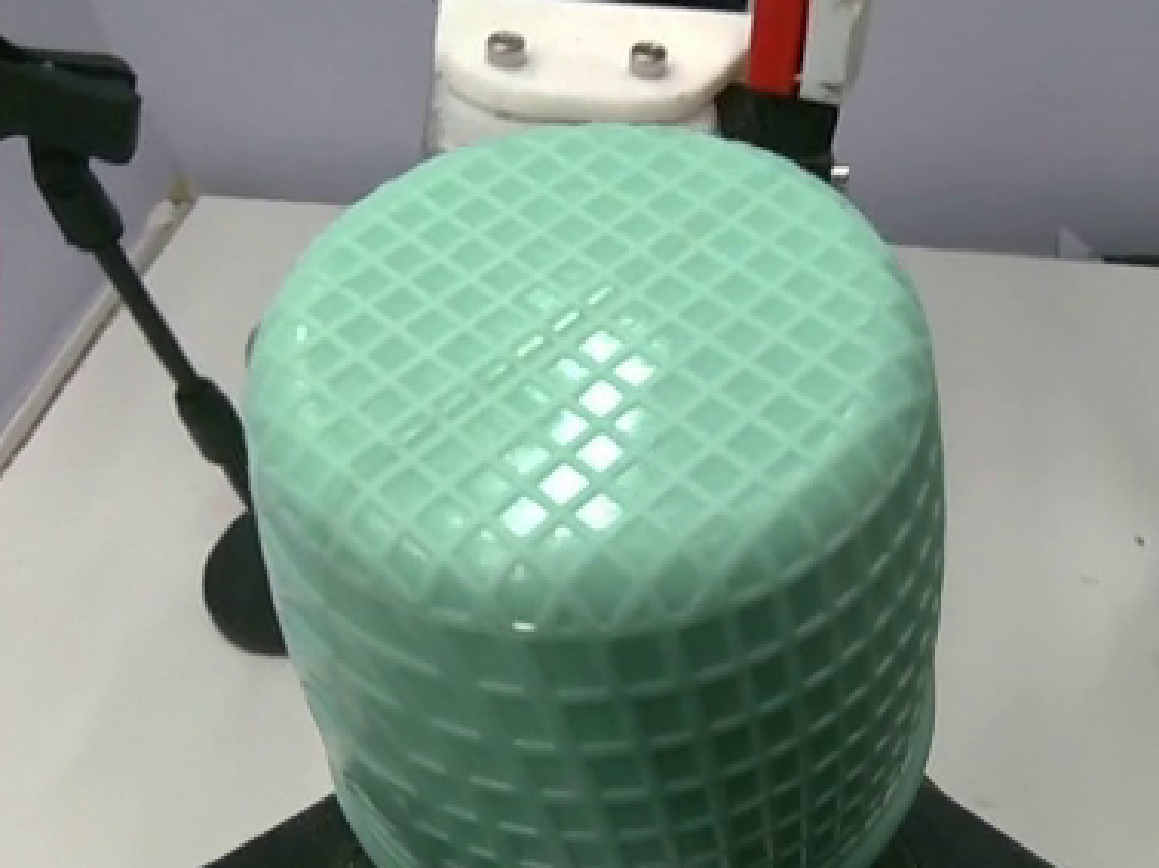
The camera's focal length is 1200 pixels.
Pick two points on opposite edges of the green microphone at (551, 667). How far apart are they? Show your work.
Physical size ≈ 4.0 cm
Opposite edges: (305, 692), (936, 629)
Size in the image = √((936 − 305)² + (692 − 629)²) = 634 px
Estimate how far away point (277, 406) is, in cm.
6.4
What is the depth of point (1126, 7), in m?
0.69
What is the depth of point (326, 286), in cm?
6.8
